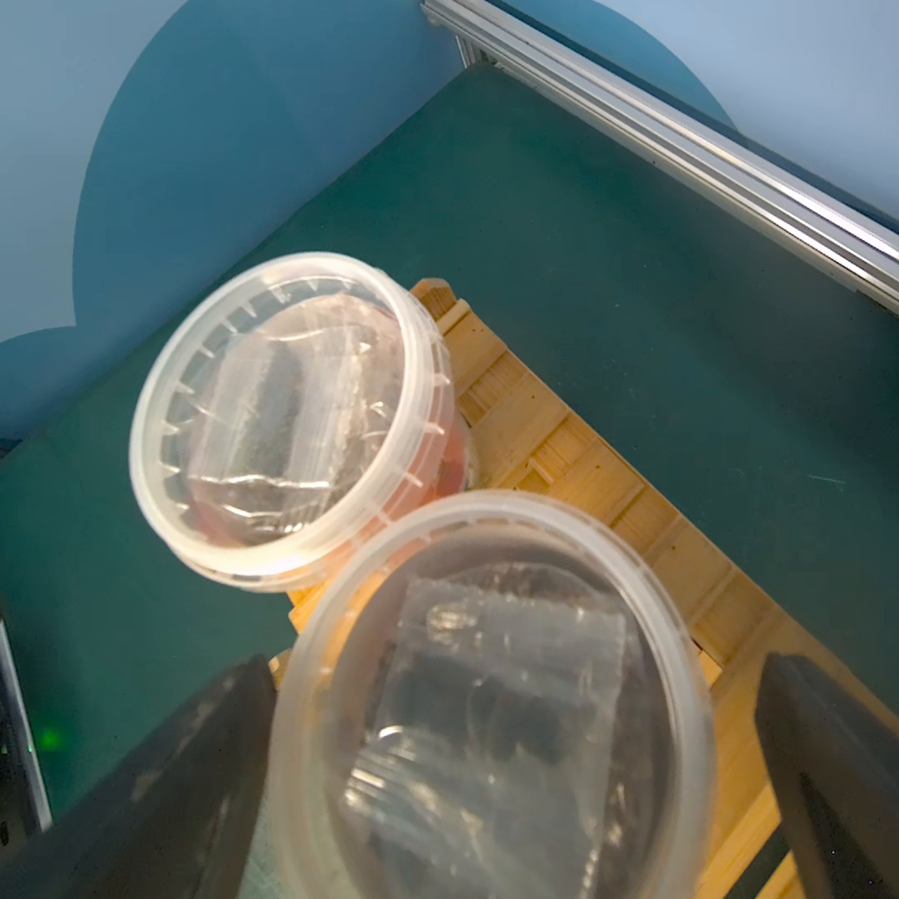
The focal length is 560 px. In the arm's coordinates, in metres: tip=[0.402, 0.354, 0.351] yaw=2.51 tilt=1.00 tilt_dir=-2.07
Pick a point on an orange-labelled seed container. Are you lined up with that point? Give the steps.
Orange-labelled seed container: at (497, 707)
Going straight down, the gripper lands at: (513, 696)
Gap right in the picture ≈ 0.000 m
Gap up in the picture ≈ -0.001 m
Picture right, in the arm's axes = (cos(yaw), sin(yaw)) = (cos(2.51), sin(2.51)) = (-0.807, 0.590)
Picture up, in the arm's axes = (-sin(yaw), cos(yaw)) = (-0.590, -0.807)
Move = gap right × picture right + gap up × picture up = 0.000 × (-0.807, 0.590) + (-0.001) × (-0.590, -0.807) = (0.001, 0.001) m
Goal = tip + move = (0.402, 0.354) + (0.001, 0.001) = (0.403, 0.355) m
Distance to move = √(0.001² + 0.001²) = 0.001 m
Lined up (within 0.02 m)? 0.001 < 0.02, so yes
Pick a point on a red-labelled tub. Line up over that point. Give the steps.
Red-labelled tub: at (297, 420)
Going straight down, the gripper lands at: (513, 696)
Gap right in the picture ≈ -0.043 m
Gap up in the picture ≈ 0.047 m
Picture right, in the arm's axes = (cos(yaw), sin(yaw)) = (cos(2.51), sin(2.51)) = (-0.807, 0.590)
Picture up, in the arm's axes = (-sin(yaw), cos(yaw)) = (-0.590, -0.807)
Move = gap right × picture right + gap up × picture up = -0.043 × (-0.807, 0.590) + 0.047 × (-0.590, -0.807) = (0.007, -0.063) m
Goal = tip + move = (0.402, 0.354) + (0.007, -0.063) = (0.409, 0.291) m
Distance to move = √(0.007² + (-0.063)²) = 0.063 m
Lined up before the move (within 0.02 m)? 0.063 ≥ 0.02, so no
